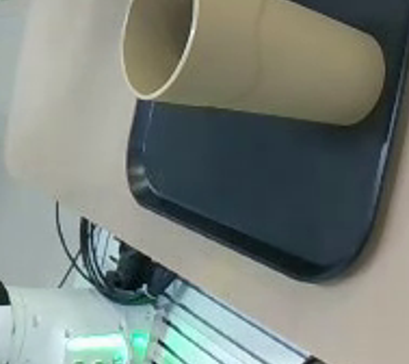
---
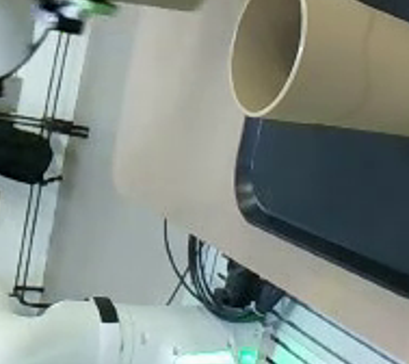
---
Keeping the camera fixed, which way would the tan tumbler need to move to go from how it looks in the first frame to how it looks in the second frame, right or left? Right
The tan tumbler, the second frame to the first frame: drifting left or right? Left
